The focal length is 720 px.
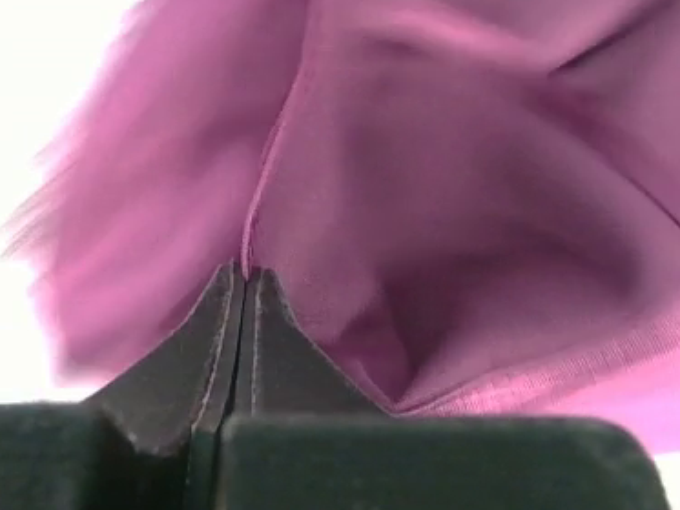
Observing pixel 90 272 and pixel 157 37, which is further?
pixel 90 272

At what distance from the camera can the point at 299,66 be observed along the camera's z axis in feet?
0.637

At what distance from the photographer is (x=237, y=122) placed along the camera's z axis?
199mm

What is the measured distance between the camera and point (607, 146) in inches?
8.60

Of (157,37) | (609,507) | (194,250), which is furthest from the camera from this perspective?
(194,250)

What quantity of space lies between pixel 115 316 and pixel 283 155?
0.244 ft

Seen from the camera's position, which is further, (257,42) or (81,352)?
(81,352)

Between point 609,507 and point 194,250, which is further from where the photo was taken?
point 194,250

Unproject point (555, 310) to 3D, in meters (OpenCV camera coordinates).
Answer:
(0.067, 0.017, 0.233)

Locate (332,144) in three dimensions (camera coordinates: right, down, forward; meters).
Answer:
(-0.002, -0.032, 0.205)

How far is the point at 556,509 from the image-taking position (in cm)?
3.2

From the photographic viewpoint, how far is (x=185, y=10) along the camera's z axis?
7.15 inches

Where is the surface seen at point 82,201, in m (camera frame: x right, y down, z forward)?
(-0.075, -0.016, 0.203)

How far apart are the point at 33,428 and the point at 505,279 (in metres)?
0.210

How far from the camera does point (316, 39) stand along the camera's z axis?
0.191 meters

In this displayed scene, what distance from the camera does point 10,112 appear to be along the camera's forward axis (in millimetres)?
187

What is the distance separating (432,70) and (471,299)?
0.075m

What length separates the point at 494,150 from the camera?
0.212 metres

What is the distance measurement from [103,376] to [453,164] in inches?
5.16

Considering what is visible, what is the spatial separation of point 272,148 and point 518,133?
0.237 feet

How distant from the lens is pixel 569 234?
0.227 meters

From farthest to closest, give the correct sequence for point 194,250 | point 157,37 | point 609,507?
1. point 194,250
2. point 157,37
3. point 609,507

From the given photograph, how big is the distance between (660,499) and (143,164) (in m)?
0.185
